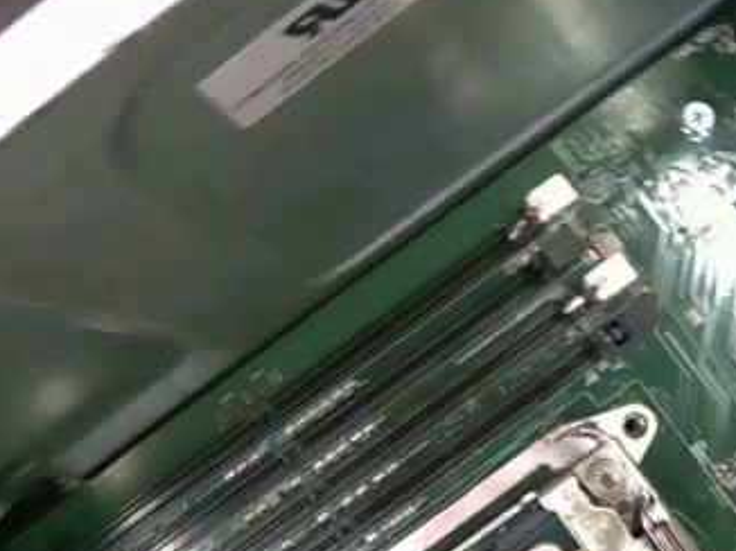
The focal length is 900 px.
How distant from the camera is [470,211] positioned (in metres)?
0.203

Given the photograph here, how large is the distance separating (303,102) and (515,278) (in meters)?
0.095

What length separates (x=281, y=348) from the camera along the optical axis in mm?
205

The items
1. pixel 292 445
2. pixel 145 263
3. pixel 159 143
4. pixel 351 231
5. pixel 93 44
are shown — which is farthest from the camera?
pixel 292 445

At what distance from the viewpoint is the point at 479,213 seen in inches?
7.98

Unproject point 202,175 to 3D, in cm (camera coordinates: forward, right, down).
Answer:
(11.3, -2.0, -1.2)

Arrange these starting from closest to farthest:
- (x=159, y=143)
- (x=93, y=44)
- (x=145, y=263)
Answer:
(x=93, y=44)
(x=159, y=143)
(x=145, y=263)

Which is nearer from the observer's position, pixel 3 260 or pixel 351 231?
pixel 3 260

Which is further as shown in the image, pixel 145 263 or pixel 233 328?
pixel 233 328

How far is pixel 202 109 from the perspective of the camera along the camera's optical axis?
0.323ft

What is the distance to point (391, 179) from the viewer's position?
6.62 inches

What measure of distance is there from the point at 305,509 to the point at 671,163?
0.113 metres

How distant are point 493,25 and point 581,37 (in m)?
0.039

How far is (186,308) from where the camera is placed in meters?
0.159

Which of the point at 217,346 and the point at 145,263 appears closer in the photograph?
the point at 145,263

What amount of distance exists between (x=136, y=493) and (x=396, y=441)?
61mm

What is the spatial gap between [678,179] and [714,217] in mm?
12

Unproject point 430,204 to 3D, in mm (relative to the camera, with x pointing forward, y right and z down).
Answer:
(199, 14, -15)

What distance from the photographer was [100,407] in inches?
7.29

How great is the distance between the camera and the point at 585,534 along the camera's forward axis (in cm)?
18.4

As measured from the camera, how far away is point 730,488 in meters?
0.188

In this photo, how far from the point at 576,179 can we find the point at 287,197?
87mm

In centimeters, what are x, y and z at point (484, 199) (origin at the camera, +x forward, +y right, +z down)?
(20.4, 2.6, -1.7)
